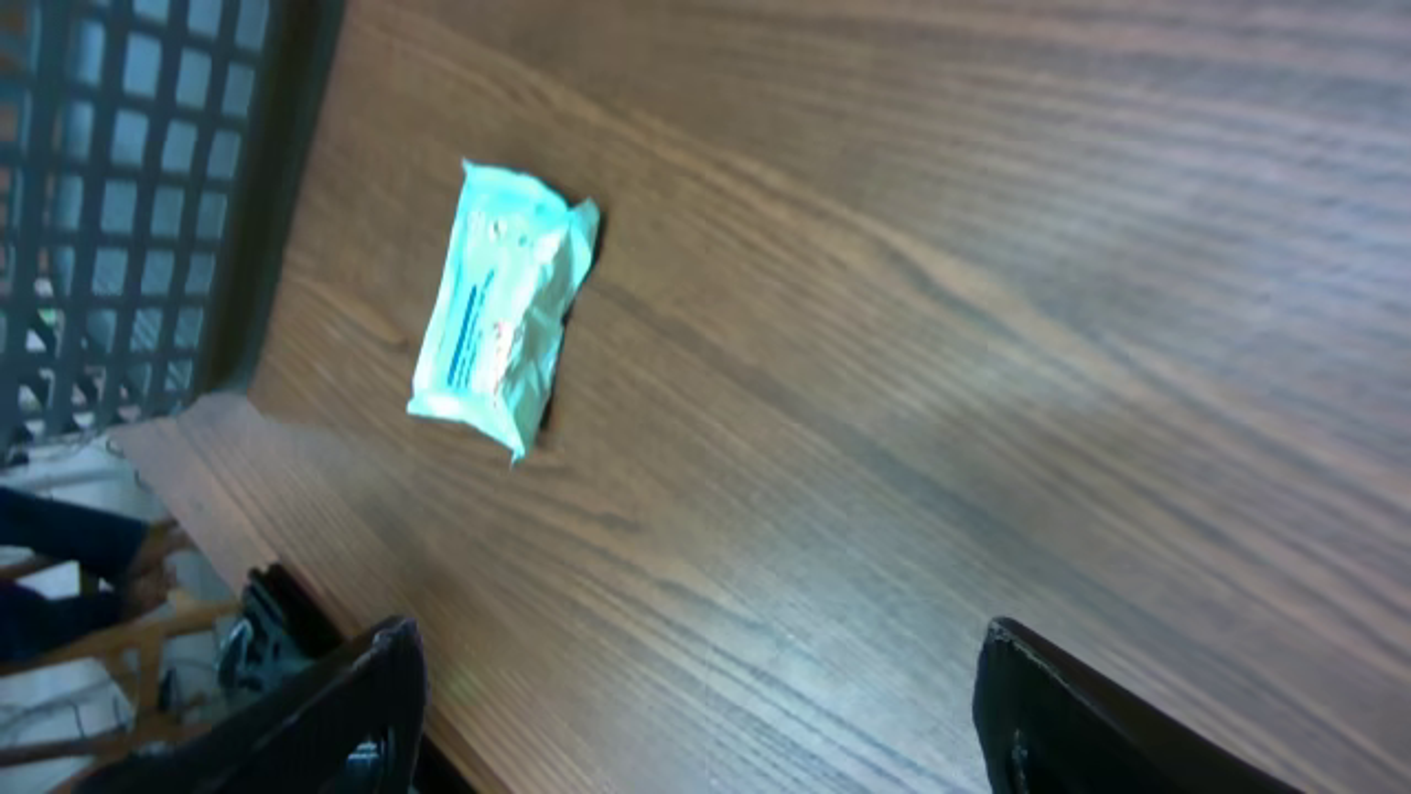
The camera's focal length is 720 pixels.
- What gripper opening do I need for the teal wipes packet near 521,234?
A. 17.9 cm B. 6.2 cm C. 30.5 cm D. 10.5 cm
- B
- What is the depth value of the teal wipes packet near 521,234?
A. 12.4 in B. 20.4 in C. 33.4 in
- A
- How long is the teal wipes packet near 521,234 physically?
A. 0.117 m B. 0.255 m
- A
